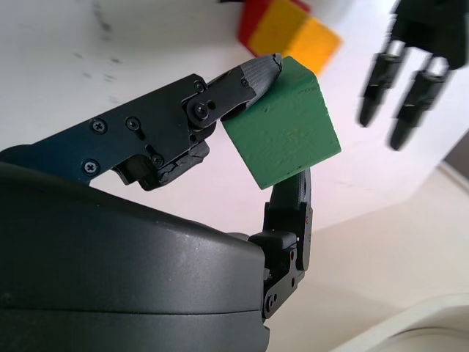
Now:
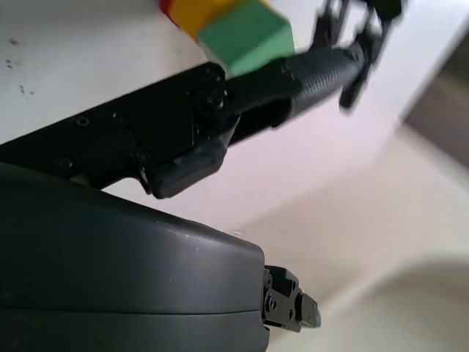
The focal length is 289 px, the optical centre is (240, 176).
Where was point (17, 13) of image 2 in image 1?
[119, 37]
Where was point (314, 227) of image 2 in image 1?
[346, 261]
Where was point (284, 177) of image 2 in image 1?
[322, 206]
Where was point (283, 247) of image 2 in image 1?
[313, 277]
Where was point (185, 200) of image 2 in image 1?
[225, 216]
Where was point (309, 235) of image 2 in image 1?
[341, 269]
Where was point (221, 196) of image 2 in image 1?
[259, 216]
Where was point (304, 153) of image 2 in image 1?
[345, 184]
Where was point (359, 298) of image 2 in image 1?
[391, 343]
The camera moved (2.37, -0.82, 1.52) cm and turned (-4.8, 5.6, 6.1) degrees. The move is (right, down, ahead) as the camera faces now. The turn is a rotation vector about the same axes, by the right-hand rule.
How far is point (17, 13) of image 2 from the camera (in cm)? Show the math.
Same point in image 1: (119, 37)
Lens distortion: small
Without the rotation = (119, 37) rotated by (4.8, -5.6, -6.1) degrees = (61, 14)
Parallax in x = 61 - 17 = 44 px
Pixels from centre = 61 - 240 = -179 px
Depth = (focal length × move right - pixels from centre × move ahead) / parallax = (289 × 2.37 - (-179) × 1.52) / 44 = (684.93 - (-272.08)) / 44 = 957.01 / 44 = 21.8 cm
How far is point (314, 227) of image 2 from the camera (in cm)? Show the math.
Same point in image 1: (346, 261)
Lens distortion: small
Without the rotation = (346, 261) rotated by (4.8, -5.6, -6.1) degrees = (320, 223)
Parallax in x = 320 - 314 = 6 px, too small to triangulate
Depth ≈ 81.3 cm
